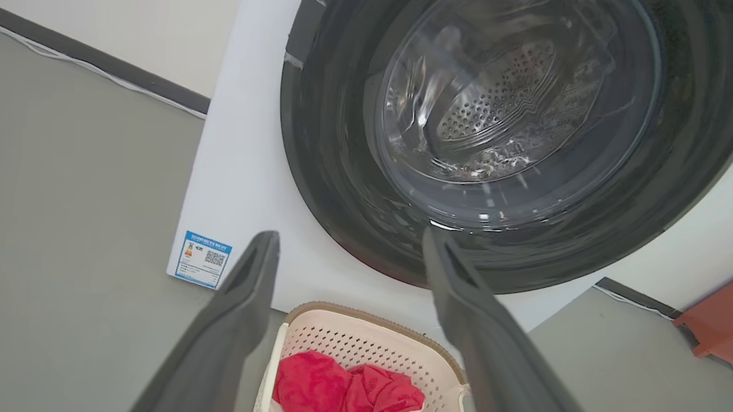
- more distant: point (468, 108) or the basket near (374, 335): basket near (374, 335)
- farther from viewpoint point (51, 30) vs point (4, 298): point (51, 30)
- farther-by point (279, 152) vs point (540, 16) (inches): 3.0
